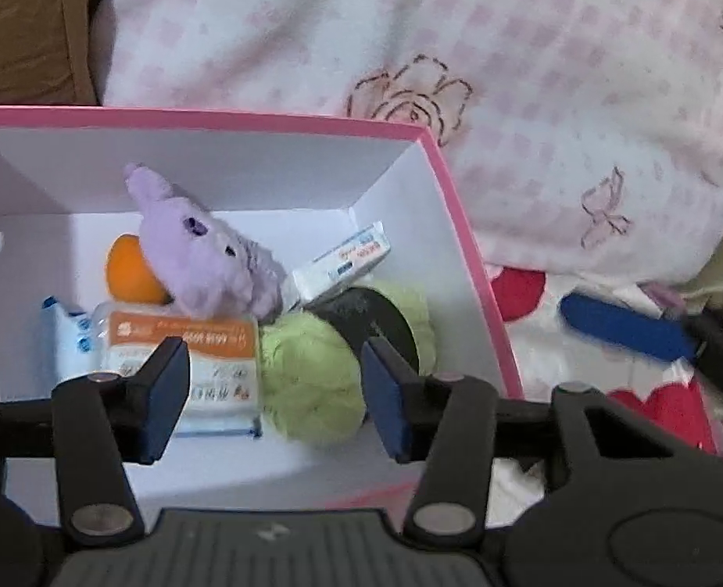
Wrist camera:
Q: How far away does the fuzzy lilac plush toy located at (201,264) sit from the point where this was shot?
A: It's 11.1 inches away.
Q: I'd like the distance from the camera to the flat orange-and-white tissue pack located at (212,358).
A: Estimated at 11.6 inches.
Q: Between the green yarn skein located at (310,381) and the spot at pixel (282,361), what's the distance?
A: The distance is about 0.8 inches.
Q: In this image, which is closer: the green yarn skein located at (310,381) or the small white carton located at (345,268)?
A: the green yarn skein
Q: What distance separates the orange ball located at (132,272) from the camera?
A: Maybe 12.1 inches.
Q: Report the depth value at the small blue-and-white packet located at (68,338).
A: 11.2 inches.
